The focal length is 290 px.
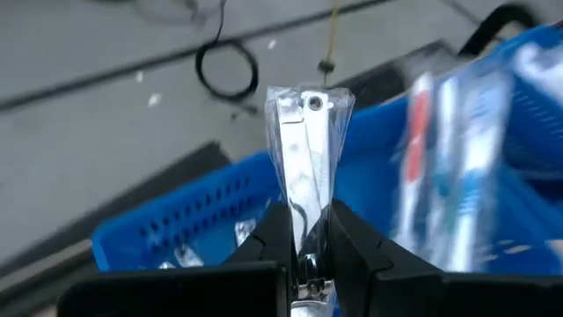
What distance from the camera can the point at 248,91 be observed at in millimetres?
1366

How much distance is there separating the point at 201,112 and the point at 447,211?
1.228 meters

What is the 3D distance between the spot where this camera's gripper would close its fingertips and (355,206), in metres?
0.134

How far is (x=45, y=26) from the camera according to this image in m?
1.436

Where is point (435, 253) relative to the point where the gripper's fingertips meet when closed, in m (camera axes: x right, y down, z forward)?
(0.089, 0.040, 0.075)

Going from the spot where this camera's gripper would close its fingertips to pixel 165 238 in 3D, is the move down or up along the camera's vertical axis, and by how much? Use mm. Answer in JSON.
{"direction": "down", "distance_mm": 30}

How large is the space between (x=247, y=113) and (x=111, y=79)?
0.656 metres

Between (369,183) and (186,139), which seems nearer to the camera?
(369,183)

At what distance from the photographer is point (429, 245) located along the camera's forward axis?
192 mm

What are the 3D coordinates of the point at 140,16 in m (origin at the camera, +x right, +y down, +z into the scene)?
(-0.799, -0.810, 1.569)

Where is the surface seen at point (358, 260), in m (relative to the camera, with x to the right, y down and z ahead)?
(0.017, 0.023, 0.066)

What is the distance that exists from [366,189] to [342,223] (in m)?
0.168

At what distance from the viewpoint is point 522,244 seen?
0.629 ft

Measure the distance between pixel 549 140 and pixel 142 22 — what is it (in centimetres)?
180.2

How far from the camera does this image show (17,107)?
118.3 centimetres

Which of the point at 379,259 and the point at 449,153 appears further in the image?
the point at 449,153

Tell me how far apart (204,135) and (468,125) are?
1140 millimetres

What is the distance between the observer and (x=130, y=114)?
123.6cm

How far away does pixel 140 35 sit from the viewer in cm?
149.2

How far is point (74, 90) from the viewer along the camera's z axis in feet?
4.131

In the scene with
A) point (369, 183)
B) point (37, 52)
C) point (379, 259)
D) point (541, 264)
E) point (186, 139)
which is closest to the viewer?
point (379, 259)

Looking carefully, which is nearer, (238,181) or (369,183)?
(238,181)

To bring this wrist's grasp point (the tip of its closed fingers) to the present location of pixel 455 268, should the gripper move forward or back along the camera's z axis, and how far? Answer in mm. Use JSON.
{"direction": "forward", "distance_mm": 60}

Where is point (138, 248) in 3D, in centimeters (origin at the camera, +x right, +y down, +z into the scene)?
(-8.7, 5.2, 16.9)

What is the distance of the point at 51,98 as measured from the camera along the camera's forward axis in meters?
1.226

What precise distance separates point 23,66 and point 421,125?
173.8 cm

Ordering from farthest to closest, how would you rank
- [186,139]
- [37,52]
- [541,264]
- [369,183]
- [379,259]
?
1. [37,52]
2. [186,139]
3. [369,183]
4. [541,264]
5. [379,259]
